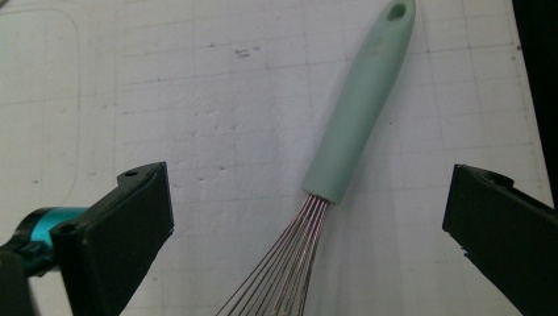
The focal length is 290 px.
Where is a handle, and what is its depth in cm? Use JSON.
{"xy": [377, 63], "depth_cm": 15.2}
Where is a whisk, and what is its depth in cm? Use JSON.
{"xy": [270, 294], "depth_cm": 16.3}
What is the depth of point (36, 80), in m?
0.196
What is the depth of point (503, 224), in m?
0.072
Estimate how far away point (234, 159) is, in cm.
17.5
